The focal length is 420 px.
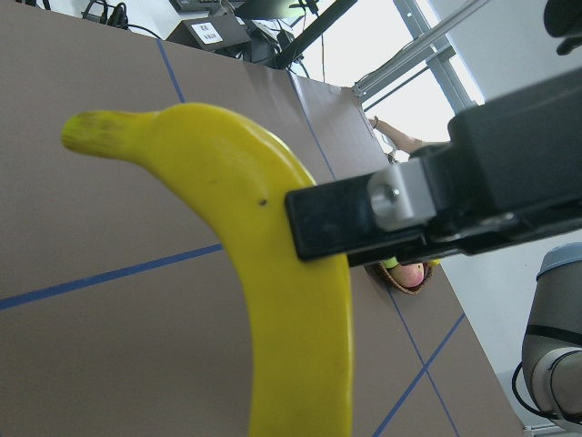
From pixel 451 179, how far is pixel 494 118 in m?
0.02

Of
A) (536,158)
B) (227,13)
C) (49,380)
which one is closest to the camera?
(536,158)

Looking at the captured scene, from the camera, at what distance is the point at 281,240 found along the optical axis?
0.14 m

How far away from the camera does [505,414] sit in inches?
47.58

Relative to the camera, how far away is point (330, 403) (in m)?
0.14

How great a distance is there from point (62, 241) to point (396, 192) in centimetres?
46.2

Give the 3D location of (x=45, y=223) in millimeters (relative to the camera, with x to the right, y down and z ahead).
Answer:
(-276, 4, 472)

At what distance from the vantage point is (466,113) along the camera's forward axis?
11.1 cm

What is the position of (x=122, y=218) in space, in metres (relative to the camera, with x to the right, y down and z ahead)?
(-0.220, -0.003, 0.549)

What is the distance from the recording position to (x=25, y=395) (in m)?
0.39

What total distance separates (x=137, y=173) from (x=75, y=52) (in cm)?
19.8

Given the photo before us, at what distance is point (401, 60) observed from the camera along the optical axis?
1.27 meters

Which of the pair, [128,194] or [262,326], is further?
[128,194]

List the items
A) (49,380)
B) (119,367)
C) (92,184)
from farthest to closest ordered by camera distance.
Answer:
(92,184) > (119,367) > (49,380)

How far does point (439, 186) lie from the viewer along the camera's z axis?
0.12 m

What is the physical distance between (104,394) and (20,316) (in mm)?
117

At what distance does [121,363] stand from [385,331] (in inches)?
23.55

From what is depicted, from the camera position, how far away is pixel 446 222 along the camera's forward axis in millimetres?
123

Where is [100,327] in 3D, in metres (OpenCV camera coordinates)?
(-0.212, 0.119, 0.469)

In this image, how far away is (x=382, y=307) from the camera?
3.107ft

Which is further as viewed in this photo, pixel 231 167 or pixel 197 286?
pixel 197 286

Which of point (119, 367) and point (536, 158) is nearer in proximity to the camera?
point (536, 158)

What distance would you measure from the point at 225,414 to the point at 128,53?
22.39 inches
